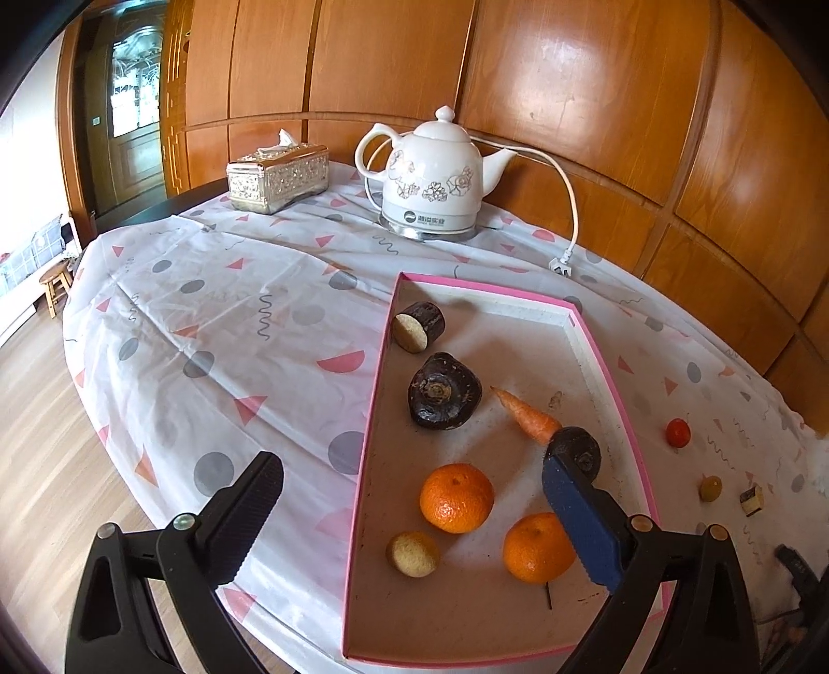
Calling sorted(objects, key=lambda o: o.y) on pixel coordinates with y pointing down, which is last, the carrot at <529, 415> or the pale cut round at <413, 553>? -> The pale cut round.
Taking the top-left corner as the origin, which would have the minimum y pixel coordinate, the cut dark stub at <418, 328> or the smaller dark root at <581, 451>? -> The cut dark stub.
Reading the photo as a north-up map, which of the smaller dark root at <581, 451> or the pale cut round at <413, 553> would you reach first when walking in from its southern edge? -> The pale cut round.
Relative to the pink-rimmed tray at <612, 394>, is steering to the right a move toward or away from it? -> Toward.
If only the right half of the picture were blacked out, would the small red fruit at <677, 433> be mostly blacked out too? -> Yes.
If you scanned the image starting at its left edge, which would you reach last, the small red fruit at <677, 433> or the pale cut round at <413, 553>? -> The small red fruit.
